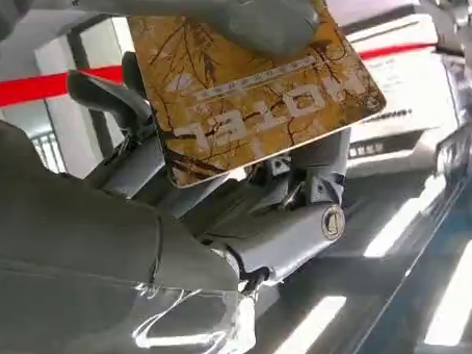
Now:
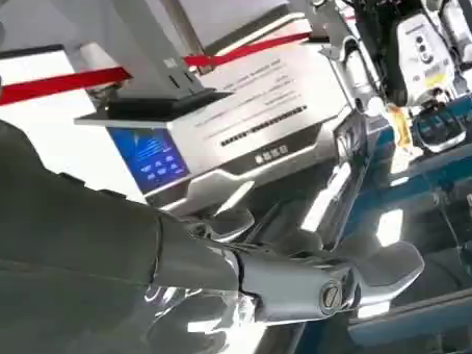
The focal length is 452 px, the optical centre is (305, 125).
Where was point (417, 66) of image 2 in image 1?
out of view
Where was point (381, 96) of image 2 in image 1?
out of view
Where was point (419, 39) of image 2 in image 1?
out of view
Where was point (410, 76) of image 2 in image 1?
out of view
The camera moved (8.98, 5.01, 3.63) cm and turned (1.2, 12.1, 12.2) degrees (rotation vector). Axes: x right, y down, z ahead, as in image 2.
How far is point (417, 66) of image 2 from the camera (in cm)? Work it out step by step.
Match in image 1: out of view, so can't triangulate
Estimated depth ≈ 195.5 cm
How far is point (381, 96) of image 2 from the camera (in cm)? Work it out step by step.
Match in image 1: out of view, so can't triangulate
Estimated depth ≈ 204.4 cm
